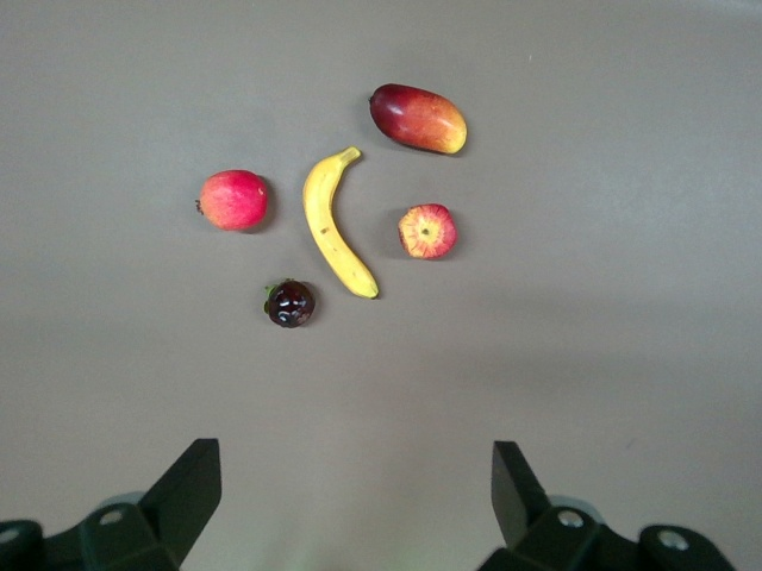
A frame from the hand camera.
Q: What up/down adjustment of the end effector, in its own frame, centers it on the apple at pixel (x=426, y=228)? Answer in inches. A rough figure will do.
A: up: 4
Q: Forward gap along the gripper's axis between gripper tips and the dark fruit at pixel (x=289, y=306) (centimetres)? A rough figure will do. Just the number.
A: 41
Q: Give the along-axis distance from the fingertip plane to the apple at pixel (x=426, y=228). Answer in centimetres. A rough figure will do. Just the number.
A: 39
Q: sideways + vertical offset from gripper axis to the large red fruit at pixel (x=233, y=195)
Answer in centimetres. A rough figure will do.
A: left: 17 and up: 14
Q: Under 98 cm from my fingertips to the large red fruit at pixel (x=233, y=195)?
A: Yes
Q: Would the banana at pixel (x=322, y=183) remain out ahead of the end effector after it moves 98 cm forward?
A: No
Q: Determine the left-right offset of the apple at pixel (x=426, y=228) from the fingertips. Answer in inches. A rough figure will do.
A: right: 2
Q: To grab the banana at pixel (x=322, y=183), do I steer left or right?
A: left
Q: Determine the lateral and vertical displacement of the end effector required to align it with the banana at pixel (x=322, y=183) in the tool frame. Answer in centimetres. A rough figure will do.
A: left: 7 and up: 16
